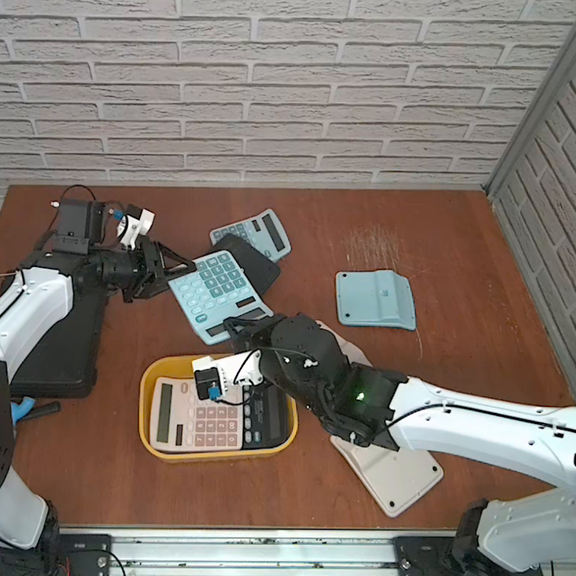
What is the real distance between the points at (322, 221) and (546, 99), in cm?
49.4
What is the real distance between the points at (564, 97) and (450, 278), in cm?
40.6
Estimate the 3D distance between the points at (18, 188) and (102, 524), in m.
0.754
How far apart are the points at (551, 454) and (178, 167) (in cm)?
93.1
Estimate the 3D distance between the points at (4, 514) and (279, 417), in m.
0.438
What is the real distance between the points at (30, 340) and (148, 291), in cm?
25.2
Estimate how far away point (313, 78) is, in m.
1.058
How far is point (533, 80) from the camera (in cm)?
105.2
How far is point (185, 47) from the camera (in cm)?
100.4
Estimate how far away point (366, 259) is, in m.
1.109
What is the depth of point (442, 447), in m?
0.539
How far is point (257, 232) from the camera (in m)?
1.115
